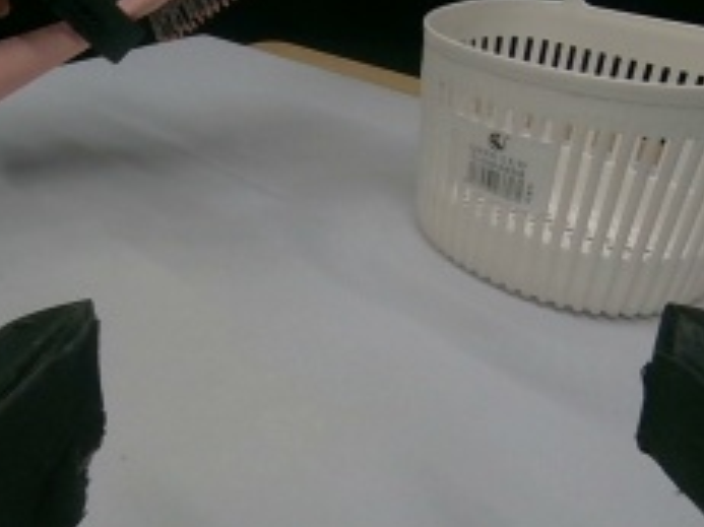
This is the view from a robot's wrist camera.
depth check: the basket at x=617, y=166 vs the point at x=108, y=196, which is farther Answer: It's the point at x=108, y=196.
Depth of the point at x=44, y=440 from the viewer? Answer: Close to 7 cm.
Can you tell if the point at x=534, y=135 is more than 20 cm away from the camera? Answer yes or no. Answer: yes
Distance of the basket at x=617, y=166 relative to the point at x=568, y=272? Answer: I get 5 cm.
Checking: how far is the point at x=565, y=62 from my camera right now? Answer: Maybe 36 cm.
Which has the larger distance to the camera, the point at x=4, y=376 or the point at x=568, y=272? Answer: The point at x=568, y=272, by depth.
